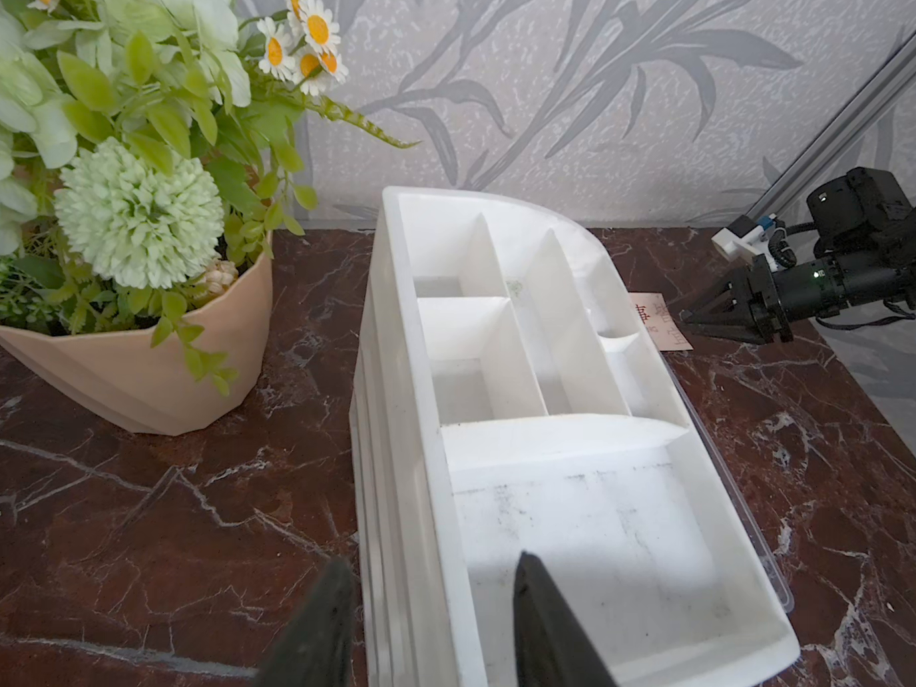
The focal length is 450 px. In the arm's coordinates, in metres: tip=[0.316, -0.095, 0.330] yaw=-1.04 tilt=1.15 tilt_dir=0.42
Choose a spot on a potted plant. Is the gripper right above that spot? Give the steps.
Potted plant: pixel (100, 179)
Going straight down, the gripper lands at: (338, 666)
Error right in the picture ≈ -0.131 m
Error up in the picture ≈ 0.138 m
Picture right, in the arm's axes = (cos(yaw), sin(yaw)) = (cos(-1.04), sin(-1.04)) = (0.506, -0.862)
Picture up, in the arm's axes = (-sin(yaw), cos(yaw)) = (0.862, 0.506)
Move = error right * picture right + error up * picture up = -0.131 * (0.506, -0.862) + 0.138 * (0.862, 0.506) = (0.053, 0.183) m
Goal = tip + move = (0.316, -0.095) + (0.053, 0.183) = (0.369, 0.088) m
Length of the move = sqrt(0.053^2 + 0.183^2) = 0.191 m
Lined up (within 0.02 m)? 0.191 >= 0.02, so no
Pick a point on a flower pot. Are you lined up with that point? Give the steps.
Flower pot: pixel (126, 379)
Going straight down, the gripper lands at: (338, 666)
Error right in the picture ≈ -0.162 m
Error up in the picture ≈ 0.135 m
Picture right, in the arm's axes = (cos(yaw), sin(yaw)) = (cos(-1.04), sin(-1.04)) = (0.506, -0.862)
Picture up, in the arm's axes = (-sin(yaw), cos(yaw)) = (0.862, 0.506)
Move = error right * picture right + error up * picture up = -0.162 * (0.506, -0.862) + 0.135 * (0.862, 0.506) = (0.034, 0.208) m
Goal = tip + move = (0.316, -0.095) + (0.034, 0.208) = (0.350, 0.113) m
Length of the move = sqrt(0.034^2 + 0.208^2) = 0.211 m
Lined up (within 0.02 m)? 0.211 >= 0.02, so no
